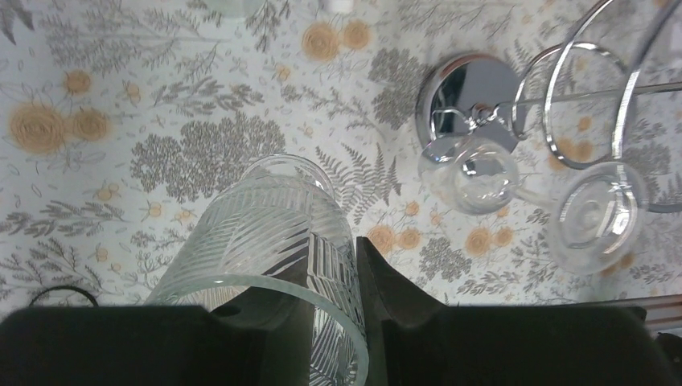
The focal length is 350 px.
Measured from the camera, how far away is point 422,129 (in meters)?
0.411

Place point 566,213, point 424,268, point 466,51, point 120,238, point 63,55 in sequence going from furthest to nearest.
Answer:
point 424,268
point 466,51
point 120,238
point 63,55
point 566,213

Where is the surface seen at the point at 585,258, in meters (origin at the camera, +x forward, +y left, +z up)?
(0.212, -0.151, -0.038)

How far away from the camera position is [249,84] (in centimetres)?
35.6

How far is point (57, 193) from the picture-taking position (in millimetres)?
328

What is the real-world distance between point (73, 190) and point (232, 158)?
15.2 centimetres

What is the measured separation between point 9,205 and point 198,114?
191 mm

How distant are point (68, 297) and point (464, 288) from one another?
18.54 inches

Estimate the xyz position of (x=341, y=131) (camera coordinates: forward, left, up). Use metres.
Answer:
(0.392, 0.002, 0.074)

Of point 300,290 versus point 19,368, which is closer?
point 19,368

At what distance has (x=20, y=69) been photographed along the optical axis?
0.302 m

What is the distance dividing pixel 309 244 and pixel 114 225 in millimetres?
325

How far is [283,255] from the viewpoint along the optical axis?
0.101m

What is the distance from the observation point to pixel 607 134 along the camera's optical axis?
50.3cm

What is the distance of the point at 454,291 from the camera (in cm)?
48.1

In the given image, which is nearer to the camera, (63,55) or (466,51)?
(63,55)

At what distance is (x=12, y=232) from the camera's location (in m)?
0.324
